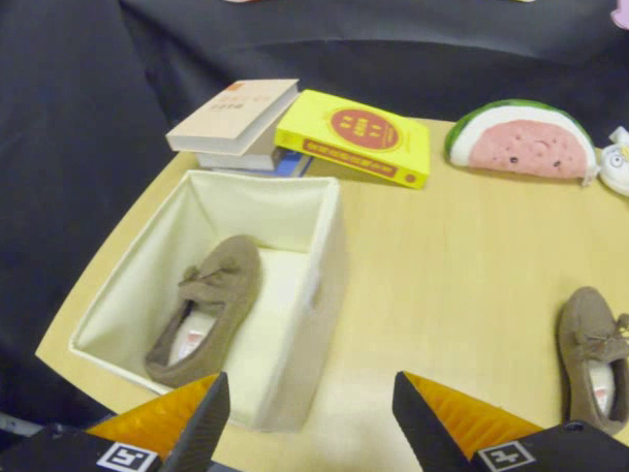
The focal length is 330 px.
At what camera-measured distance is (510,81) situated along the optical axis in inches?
25.11

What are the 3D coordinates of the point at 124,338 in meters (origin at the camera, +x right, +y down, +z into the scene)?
(-0.196, 0.121, 0.287)

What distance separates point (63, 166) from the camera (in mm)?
734

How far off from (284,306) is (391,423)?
0.665ft

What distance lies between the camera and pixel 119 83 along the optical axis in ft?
2.567

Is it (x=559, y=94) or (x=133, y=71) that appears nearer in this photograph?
(x=559, y=94)

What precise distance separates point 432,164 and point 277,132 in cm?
29.8

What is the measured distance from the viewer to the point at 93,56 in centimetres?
67.0

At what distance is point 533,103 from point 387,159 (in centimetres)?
32.4

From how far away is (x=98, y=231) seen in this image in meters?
0.900

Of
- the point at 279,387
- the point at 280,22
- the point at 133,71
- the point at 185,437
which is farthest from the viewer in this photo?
the point at 133,71

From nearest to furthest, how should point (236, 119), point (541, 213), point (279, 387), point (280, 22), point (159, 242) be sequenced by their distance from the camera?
point (279, 387)
point (159, 242)
point (541, 213)
point (236, 119)
point (280, 22)

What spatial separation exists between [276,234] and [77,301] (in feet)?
1.186

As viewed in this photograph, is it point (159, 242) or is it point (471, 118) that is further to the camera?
point (471, 118)

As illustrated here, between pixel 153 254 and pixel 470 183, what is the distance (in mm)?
520

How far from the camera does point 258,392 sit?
320mm

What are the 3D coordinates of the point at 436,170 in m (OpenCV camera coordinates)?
(0.227, -0.139, 0.581)

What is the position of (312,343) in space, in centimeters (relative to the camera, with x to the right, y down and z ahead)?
(-0.2, 11.1, 28.6)

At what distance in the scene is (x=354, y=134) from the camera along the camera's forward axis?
1.752ft

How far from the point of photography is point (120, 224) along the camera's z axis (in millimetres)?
544

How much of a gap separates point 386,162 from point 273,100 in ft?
0.892

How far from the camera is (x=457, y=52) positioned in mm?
630

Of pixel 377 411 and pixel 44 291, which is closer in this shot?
pixel 377 411
